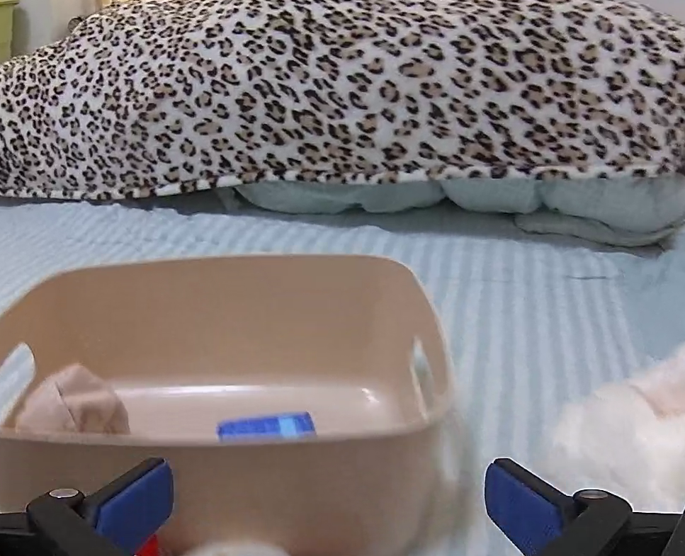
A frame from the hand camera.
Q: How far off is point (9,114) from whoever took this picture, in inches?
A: 31.4
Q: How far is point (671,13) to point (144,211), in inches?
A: 50.4
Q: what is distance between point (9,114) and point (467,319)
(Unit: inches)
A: 33.7
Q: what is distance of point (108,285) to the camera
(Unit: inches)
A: 15.5
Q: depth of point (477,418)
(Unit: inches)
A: 15.3
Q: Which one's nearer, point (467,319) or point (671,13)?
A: point (467,319)
